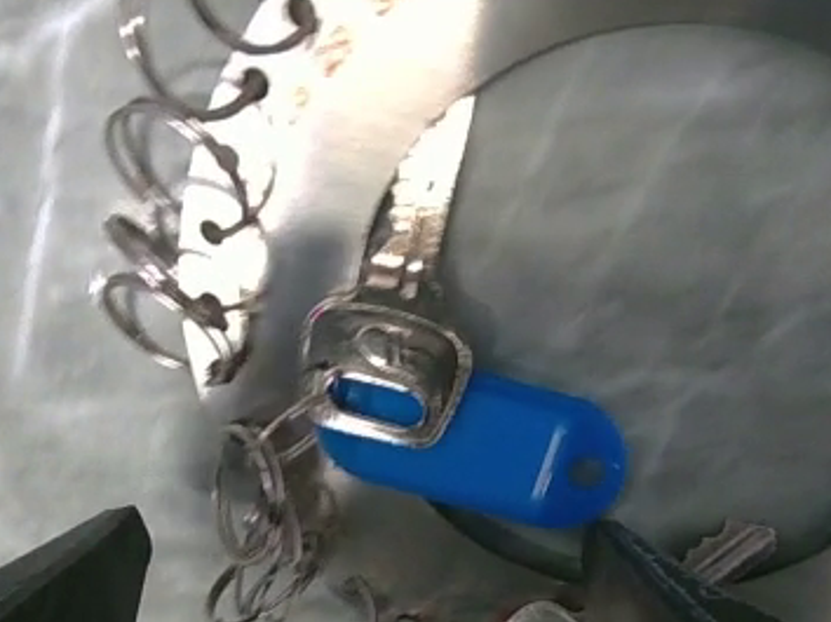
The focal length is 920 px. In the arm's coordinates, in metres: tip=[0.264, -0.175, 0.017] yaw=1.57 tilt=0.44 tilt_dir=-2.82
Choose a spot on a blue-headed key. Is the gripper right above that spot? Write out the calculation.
Blue-headed key: at (423, 426)
Going straight down, the gripper lands at: (369, 503)
Offset right in the image ~ 0.011 m
Offset up in the image ~ 0.021 m
Image right, in the arm's axes = (cos(yaw), sin(yaw)) = (cos(1.57), sin(1.57)) = (0.001, 1.000)
Image up, in the arm's axes = (-sin(yaw), cos(yaw)) = (-1.000, 0.001)
Move = offset right * image right + offset up * image up = 0.011 * (0.001, 1.000) + 0.021 * (-1.000, 0.001) = (-0.021, 0.011) m
Target = tip + move = (0.264, -0.175) + (-0.021, 0.011) = (0.243, -0.164) m
Length of the move = sqrt((-0.021)**2 + 0.011**2) = 0.024 m
Lined up (within 0.02 m)? 0.024 >= 0.02, so no
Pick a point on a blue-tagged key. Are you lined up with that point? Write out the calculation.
Blue-tagged key: at (531, 456)
Going straight down, the gripper lands at: (369, 503)
Offset right in the image ~ 0.027 m
Offset up in the image ~ 0.017 m
Image right, in the arm's axes = (cos(yaw), sin(yaw)) = (cos(1.57), sin(1.57)) = (0.001, 1.000)
Image up, in the arm's axes = (-sin(yaw), cos(yaw)) = (-1.000, 0.001)
Move = offset right * image right + offset up * image up = 0.027 * (0.001, 1.000) + 0.017 * (-1.000, 0.001) = (-0.017, 0.027) m
Target = tip + move = (0.264, -0.175) + (-0.017, 0.027) = (0.247, -0.148) m
Length of the move = sqrt((-0.017)**2 + 0.027**2) = 0.032 m
Lined up (within 0.02 m)? 0.032 >= 0.02, so no
